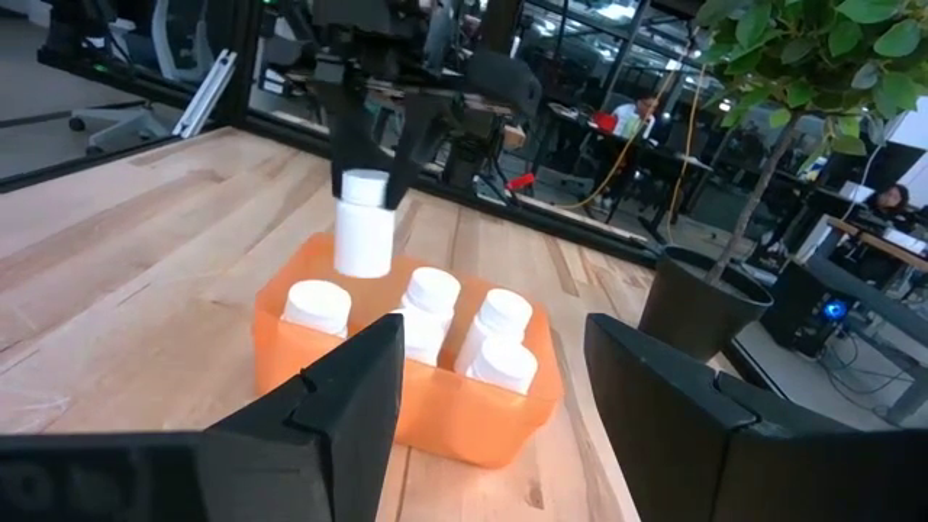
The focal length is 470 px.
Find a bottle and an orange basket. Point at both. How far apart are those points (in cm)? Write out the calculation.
Bottle: pixel (366, 222), depth ≈ 30.6 cm
Orange basket: pixel (469, 421), depth ≈ 27.7 cm
Gap in the image plane ≈ 13.6 cm
Depth gap = 30.6 - 27.7 = 2.9 cm
Distance = √(gap in the image plane² + depth gap²) = √(13.6² + 2.9²) = 13.9 cm
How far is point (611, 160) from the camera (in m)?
4.225
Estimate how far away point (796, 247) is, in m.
3.834
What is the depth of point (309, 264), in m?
0.340
